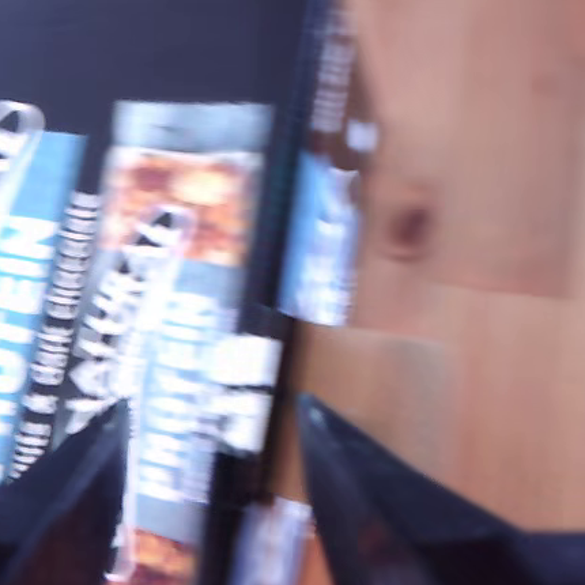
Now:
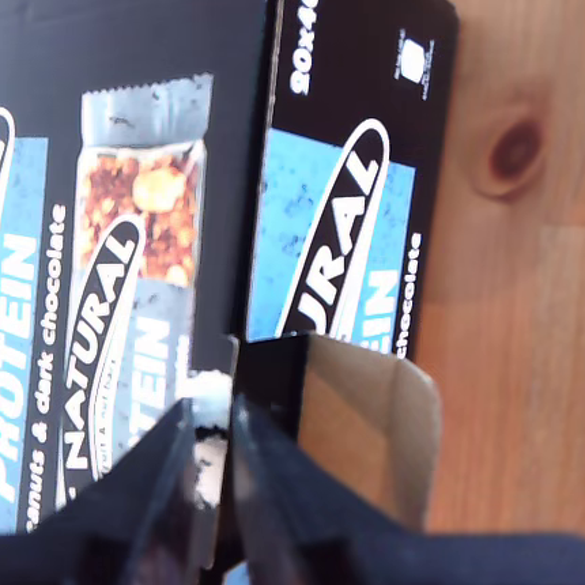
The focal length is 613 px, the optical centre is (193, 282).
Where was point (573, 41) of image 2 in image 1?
[455, 155]
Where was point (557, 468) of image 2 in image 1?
[438, 469]
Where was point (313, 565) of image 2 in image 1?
on the gripper
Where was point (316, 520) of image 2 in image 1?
on the gripper
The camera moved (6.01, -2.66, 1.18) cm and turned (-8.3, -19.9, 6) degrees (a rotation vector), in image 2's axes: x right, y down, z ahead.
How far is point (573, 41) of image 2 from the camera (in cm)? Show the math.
Match in image 1: (455, 155)
Lens distortion: small
Without the rotation = (455, 155) rotated by (8.3, 19.9, -6) degrees = (764, -39)
Shift in x = 764 - 573 = 191 px
Pixels from centre = 764 - 193 = 571 px
Depth = (focal length × move right - pixels from centre × move ahead) / shift = (613 × 6.01 - 571 × 1.18) / 191 = (3684.13 - 673.78) / 191 = 3010.35 / 191 = 15.8 cm
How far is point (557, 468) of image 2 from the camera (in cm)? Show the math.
Match in image 1: (438, 469)
Lens distortion: small
Without the rotation = (438, 469) rotated by (8.3, 19.9, -6) degrees = (743, 363)
Shift in x = 743 - 557 = 186 px
Pixels from centre = 743 - 193 = 550 px
Depth = (focal length × move right - pixels from centre × move ahead) / shift = (613 × 6.01 - 550 × 1.18) / 186 = (3684.13 - 649) / 186 = 3035.13 / 186 = 16.3 cm
